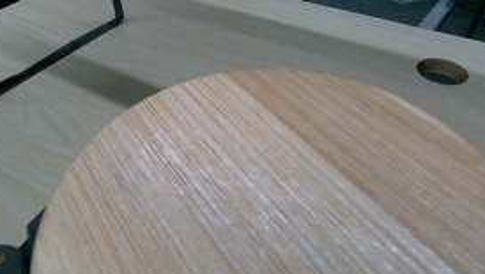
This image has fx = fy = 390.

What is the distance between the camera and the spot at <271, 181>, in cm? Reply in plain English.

The z-distance from the camera to the spot at <271, 181> is 7.4 cm.

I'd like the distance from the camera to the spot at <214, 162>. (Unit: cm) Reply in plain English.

The z-distance from the camera to the spot at <214, 162> is 7.8 cm.

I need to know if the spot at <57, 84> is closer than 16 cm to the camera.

no

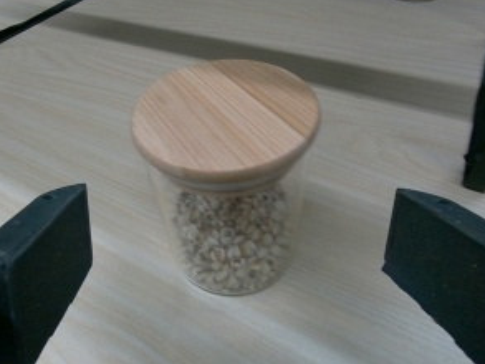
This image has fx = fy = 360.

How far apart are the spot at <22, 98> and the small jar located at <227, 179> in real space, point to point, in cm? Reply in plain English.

In the real scene, the spot at <22, 98> and the small jar located at <227, 179> are separated by 27.1 cm, point to point.

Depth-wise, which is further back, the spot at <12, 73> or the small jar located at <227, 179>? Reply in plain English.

Comparing how far the spot at <12, 73> and the small jar located at <227, 179> are from the camera, the farther is the spot at <12, 73>.

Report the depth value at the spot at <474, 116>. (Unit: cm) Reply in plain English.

Looking through the camera, the spot at <474, 116> is about 25.8 cm away.

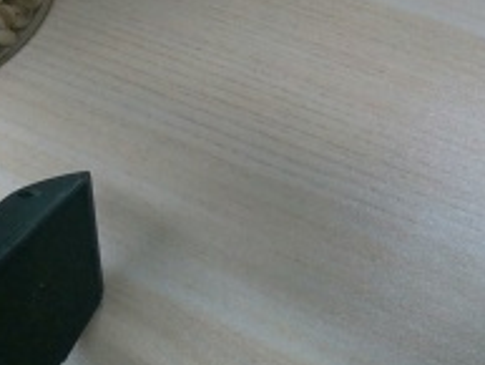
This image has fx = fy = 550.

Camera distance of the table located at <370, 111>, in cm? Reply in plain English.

The z-distance from the camera to the table located at <370, 111> is 11.3 cm.

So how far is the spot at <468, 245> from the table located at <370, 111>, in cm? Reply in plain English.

The distance separating the spot at <468, 245> and the table located at <370, 111> is roughly 3.4 cm.

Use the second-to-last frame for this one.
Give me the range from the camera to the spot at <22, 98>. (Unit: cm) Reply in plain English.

From where the picture was taken, the spot at <22, 98> is about 29.1 cm away.

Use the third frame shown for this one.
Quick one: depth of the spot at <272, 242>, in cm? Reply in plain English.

Seen from the camera, the spot at <272, 242> lies at a depth of 10.3 cm.

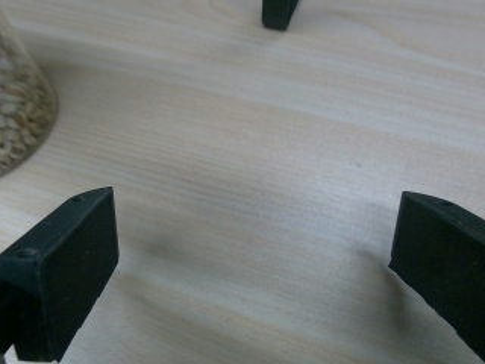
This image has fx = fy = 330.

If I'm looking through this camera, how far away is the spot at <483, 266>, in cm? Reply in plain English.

Relative to the camera, the spot at <483, 266> sits at a depth of 6.5 cm.

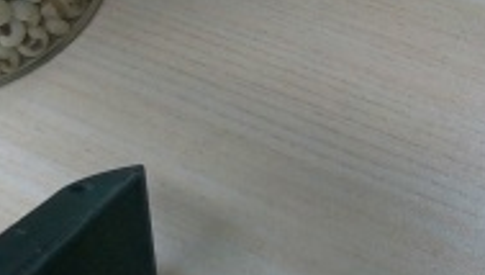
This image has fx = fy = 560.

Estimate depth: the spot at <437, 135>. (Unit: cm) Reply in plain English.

The spot at <437, 135> has a depth from the camera of 10.6 cm.

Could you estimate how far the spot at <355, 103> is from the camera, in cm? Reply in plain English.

The estimated depth of the spot at <355, 103> from the camera is 11.3 cm.

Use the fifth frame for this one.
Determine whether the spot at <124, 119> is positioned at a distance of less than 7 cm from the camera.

no

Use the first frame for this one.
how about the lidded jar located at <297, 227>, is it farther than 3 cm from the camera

yes

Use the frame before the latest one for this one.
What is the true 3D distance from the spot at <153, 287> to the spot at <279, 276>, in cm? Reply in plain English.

The distance separating the spot at <153, 287> and the spot at <279, 276> is roughly 3.9 cm.

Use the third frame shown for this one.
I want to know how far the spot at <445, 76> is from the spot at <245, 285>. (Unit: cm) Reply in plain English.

Between the spot at <445, 76> and the spot at <245, 285>, the distance is 6.2 cm.

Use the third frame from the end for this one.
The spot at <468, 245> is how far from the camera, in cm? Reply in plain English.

The range from the camera to the spot at <468, 245> is 9.9 cm.

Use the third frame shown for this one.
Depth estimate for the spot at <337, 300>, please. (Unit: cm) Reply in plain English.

The distance from the camera to the spot at <337, 300> is 9.7 cm.

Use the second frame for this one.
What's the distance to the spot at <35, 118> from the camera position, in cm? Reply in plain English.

Seen from the camera, the spot at <35, 118> lies at a depth of 27.0 cm.

